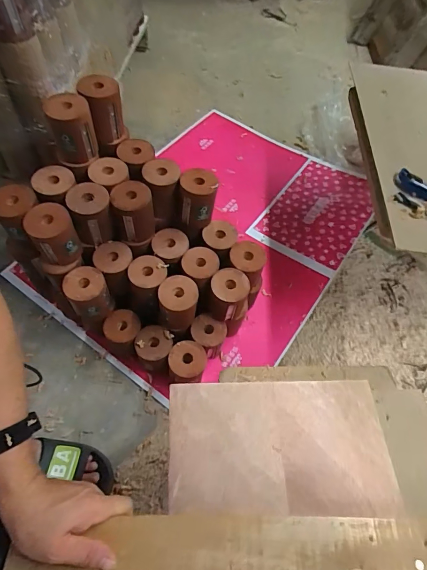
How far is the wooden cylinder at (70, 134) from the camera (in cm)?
68.9
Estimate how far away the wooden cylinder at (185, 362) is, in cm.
78.1
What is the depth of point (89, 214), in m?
0.686
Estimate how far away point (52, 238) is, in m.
0.652
